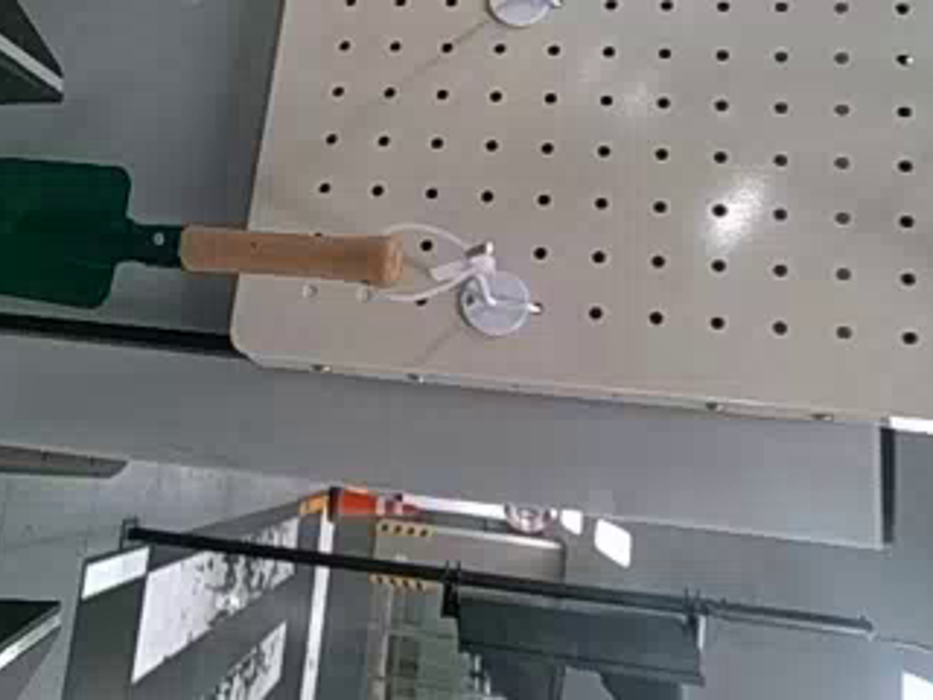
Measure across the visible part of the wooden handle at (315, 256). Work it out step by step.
True size ≈ 8.9 cm
Edge pixels: (181, 249), (399, 261)
Size in the image = √((399 − 181)² + (261 − 249)²) = 218 px
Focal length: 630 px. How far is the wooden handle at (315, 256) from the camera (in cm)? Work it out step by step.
Depth = focal length × true size / size in the image = 630 × 8.9 / 218 = 25.7 cm
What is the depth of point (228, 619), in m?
3.02
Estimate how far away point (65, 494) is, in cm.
186.9
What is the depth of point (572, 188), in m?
0.32
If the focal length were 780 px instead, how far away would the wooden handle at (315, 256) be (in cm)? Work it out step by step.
Depth = focal length × true size / size in the image = 780 × 8.9 / 218 = 31.8 cm
